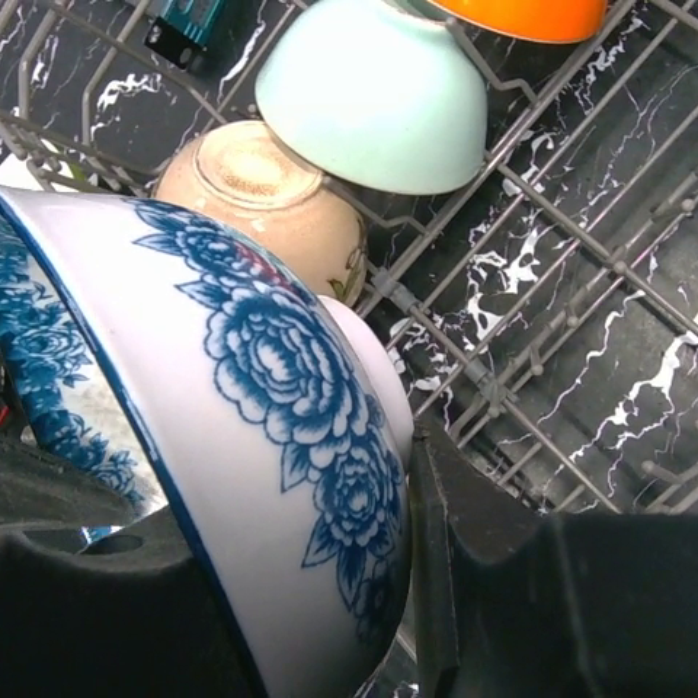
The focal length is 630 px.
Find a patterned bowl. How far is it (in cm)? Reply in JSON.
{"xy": [204, 381], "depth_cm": 8.0}
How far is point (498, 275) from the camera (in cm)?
37.2
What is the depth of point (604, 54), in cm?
35.2
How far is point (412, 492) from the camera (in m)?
0.120
